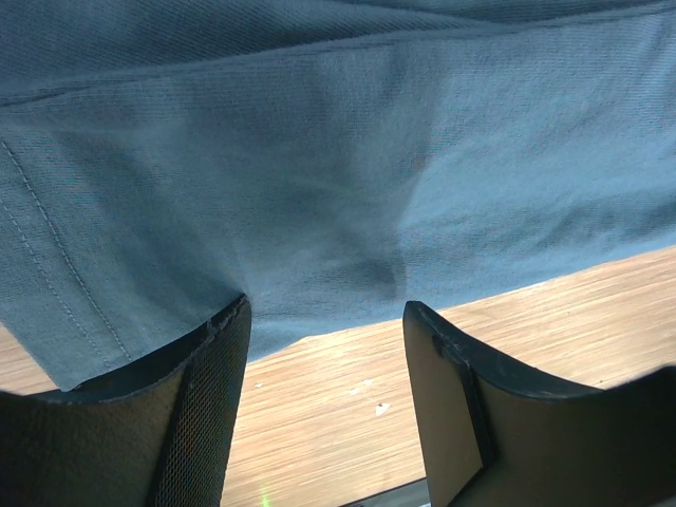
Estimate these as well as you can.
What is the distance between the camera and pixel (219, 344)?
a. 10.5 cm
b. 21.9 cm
a
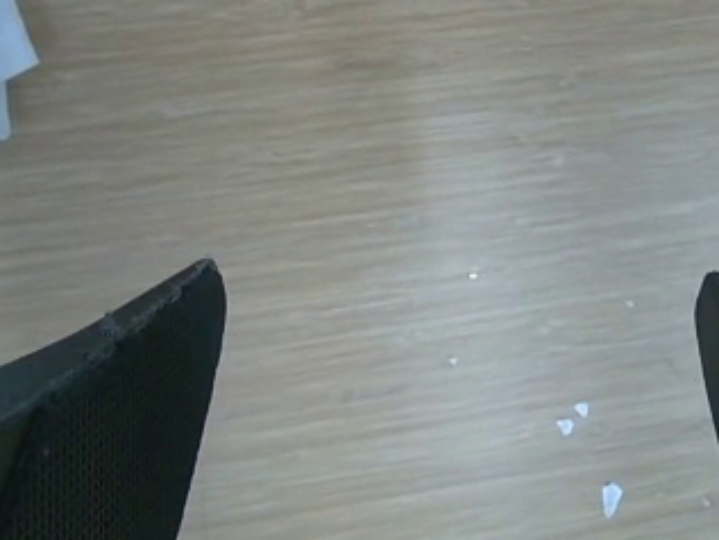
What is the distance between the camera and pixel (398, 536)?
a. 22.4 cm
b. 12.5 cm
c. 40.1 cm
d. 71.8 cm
c
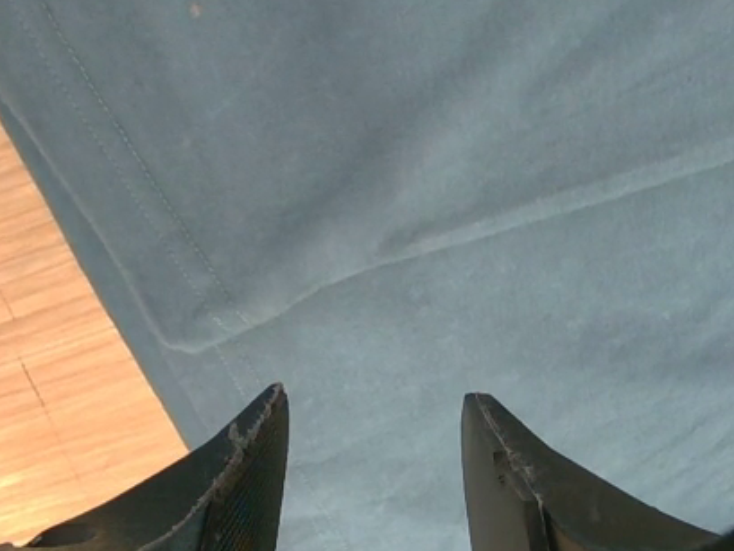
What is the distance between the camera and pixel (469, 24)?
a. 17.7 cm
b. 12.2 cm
a
